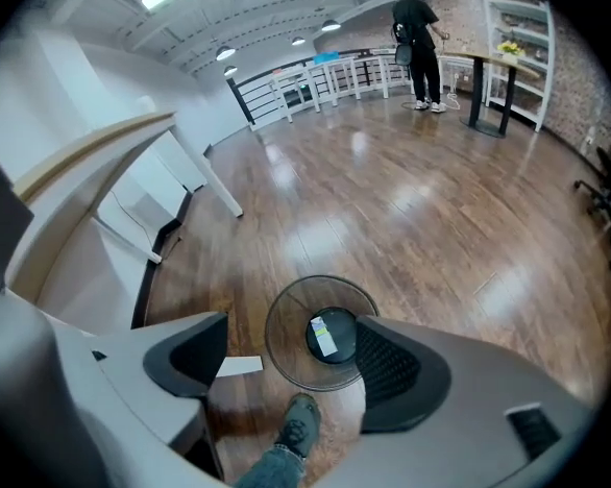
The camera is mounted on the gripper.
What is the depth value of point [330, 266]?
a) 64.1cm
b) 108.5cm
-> a
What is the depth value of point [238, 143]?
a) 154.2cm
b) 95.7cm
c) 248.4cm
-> c
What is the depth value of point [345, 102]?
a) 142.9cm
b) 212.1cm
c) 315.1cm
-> b
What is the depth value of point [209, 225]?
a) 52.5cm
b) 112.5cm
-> b
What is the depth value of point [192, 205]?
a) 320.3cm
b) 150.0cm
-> b
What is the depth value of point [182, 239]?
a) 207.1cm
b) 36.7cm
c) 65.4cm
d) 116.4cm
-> d
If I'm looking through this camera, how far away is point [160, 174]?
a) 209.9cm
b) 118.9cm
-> b
